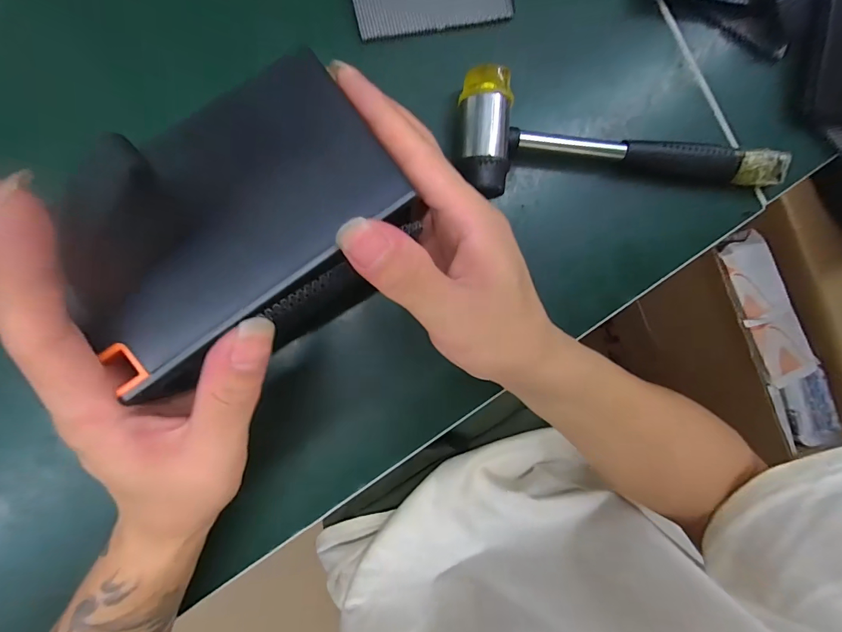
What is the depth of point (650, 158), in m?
0.273
